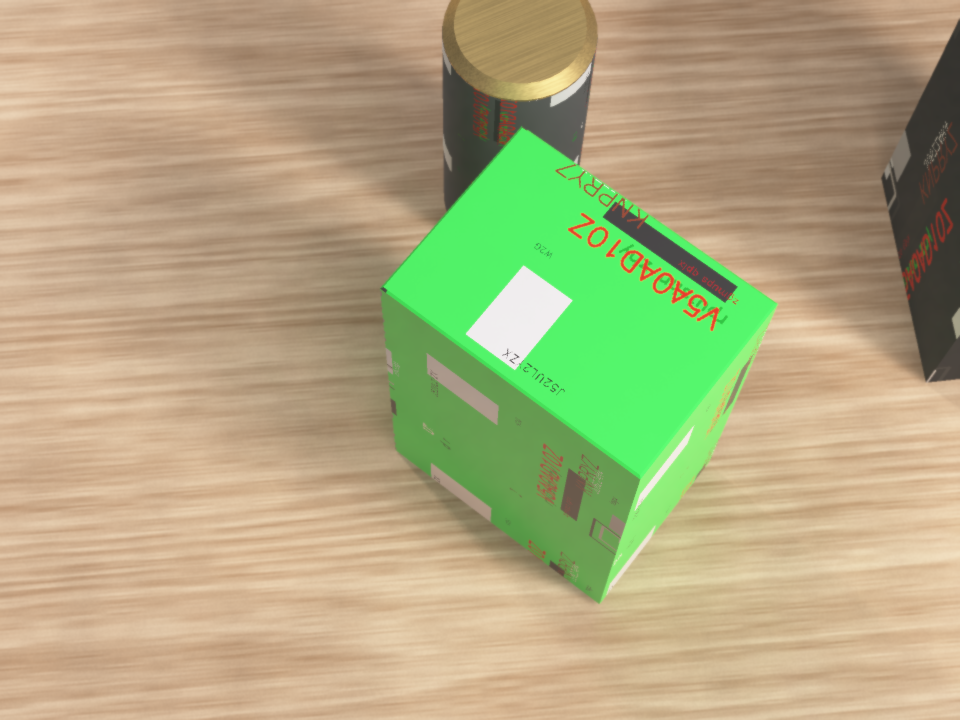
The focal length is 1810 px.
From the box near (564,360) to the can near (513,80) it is 4.5 inches.
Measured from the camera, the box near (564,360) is 21.3 inches away.
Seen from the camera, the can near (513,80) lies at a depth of 23.7 inches.
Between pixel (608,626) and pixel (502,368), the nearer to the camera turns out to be pixel (502,368).
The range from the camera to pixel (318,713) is 26.0 inches.
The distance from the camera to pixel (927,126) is 26.5 inches.
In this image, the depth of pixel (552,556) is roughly 26.2 inches.
